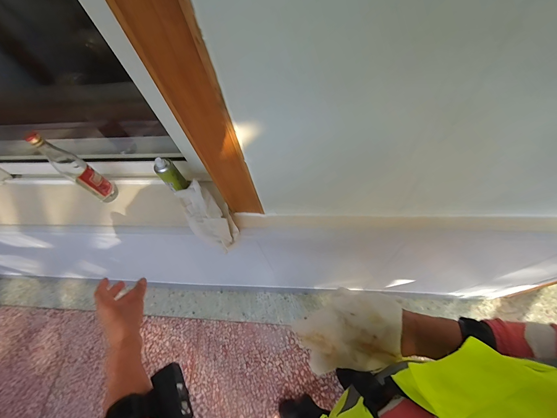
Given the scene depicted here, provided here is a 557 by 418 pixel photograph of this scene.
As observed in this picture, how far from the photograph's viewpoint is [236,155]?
0.52m

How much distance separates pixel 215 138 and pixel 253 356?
3.912ft

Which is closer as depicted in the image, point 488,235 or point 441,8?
point 441,8

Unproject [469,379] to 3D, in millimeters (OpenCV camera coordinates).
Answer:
(154, 137, 208)

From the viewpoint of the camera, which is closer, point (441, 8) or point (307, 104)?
point (441, 8)

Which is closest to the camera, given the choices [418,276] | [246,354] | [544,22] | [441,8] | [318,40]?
[544,22]

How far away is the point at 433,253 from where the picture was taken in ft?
3.28

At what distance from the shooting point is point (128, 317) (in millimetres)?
412

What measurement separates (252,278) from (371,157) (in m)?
0.97

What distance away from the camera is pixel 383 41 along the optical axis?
53.4 centimetres

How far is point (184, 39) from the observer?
1.060 ft

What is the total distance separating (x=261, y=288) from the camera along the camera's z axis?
4.732ft

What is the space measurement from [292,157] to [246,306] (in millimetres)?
879

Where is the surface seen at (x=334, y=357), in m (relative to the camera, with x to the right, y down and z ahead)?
(0.077, 0.207, 0.360)

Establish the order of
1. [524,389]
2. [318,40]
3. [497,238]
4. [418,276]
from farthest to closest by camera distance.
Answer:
[418,276] → [497,238] → [318,40] → [524,389]

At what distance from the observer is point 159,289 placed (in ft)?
4.98

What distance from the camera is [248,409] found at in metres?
1.20

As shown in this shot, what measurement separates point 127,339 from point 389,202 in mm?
716

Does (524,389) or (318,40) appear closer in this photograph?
(524,389)

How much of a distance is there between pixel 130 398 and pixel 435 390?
336 mm

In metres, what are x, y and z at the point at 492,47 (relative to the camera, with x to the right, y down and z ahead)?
(0.264, -0.200, 0.319)

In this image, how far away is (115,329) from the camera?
38.3 centimetres

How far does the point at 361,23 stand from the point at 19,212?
3.921ft
